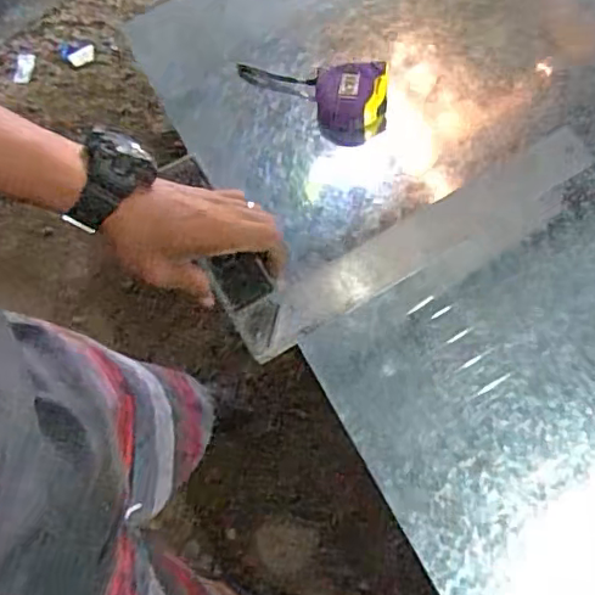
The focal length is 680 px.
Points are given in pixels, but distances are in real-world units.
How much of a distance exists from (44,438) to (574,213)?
48.4cm

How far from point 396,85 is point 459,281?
23.2 cm

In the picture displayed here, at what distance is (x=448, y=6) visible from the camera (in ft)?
2.34

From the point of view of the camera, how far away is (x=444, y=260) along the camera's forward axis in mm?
610

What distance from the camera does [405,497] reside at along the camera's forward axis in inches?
22.18

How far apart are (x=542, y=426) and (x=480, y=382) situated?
0.06 m

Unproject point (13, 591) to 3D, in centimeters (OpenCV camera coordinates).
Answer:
(-16.4, 16.9, 43.3)

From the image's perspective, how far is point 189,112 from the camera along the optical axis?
2.304ft

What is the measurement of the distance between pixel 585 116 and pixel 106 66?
51.33 inches

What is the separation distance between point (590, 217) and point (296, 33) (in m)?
0.37

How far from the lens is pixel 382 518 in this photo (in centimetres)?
130.2

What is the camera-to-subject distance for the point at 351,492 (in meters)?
1.33

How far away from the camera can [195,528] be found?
1337 millimetres

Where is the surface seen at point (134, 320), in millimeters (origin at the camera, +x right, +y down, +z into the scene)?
(-337, 39, 1475)

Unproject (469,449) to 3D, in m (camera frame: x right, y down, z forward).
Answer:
(0.143, 0.121, 0.568)

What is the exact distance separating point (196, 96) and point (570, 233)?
0.40 m

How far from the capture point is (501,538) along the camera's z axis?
1.792 feet

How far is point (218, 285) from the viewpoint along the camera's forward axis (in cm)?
54.2
